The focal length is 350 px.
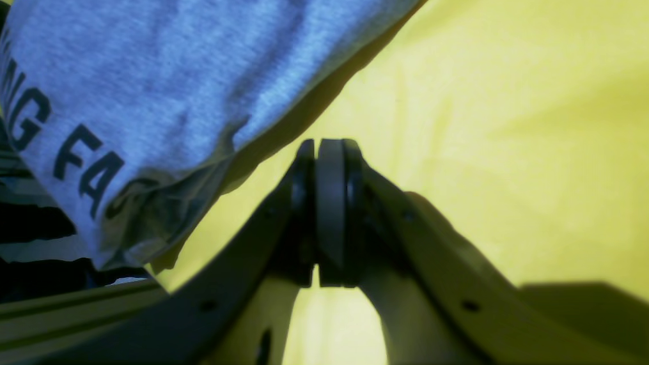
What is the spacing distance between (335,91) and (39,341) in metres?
0.258

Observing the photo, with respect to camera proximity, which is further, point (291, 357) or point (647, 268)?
point (291, 357)

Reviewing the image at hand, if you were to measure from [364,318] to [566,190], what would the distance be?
0.363 ft

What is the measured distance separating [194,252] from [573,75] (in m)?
0.226

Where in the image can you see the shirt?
(181, 60)

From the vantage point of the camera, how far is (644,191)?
0.137m

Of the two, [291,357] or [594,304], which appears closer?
[594,304]

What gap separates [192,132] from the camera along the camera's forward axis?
0.180 m

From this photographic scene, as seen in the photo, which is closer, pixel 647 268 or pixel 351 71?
pixel 647 268

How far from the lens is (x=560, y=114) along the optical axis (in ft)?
0.492

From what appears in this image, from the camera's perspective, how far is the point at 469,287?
0.207 ft

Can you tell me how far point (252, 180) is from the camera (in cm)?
21.3

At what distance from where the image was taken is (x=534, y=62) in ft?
0.510

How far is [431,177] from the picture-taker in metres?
0.170

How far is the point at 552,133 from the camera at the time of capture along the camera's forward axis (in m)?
0.151

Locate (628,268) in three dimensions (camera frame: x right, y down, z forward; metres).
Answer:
(0.123, 0.035, 0.137)

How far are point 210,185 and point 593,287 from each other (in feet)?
0.659

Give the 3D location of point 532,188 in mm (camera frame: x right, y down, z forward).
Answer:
(92, 3, 152)
